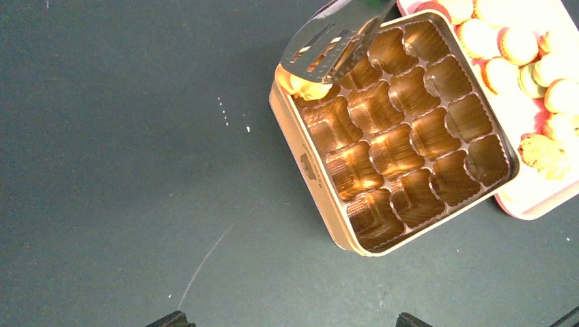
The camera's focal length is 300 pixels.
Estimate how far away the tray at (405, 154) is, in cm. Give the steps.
Real size ~ 18.9 cm
Opposite edges: (302, 174), (481, 88)
Size in pixels = sqrt((481 - 302)**2 + (174 - 88)**2) = 199 px
Distance = focal length * real size / size in pixels = 300 * 18.9 / 199 = 28.5 cm
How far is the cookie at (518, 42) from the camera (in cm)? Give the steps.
Real size ~ 4.6 cm
Opposite edges: (518, 28), (518, 65)
Size in pixels = 65 - 28 = 37 px
Distance = focal length * real size / size in pixels = 300 * 4.6 / 37 = 37.3 cm
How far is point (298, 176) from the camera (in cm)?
28.7
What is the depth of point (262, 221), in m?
0.27
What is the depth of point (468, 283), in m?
0.30
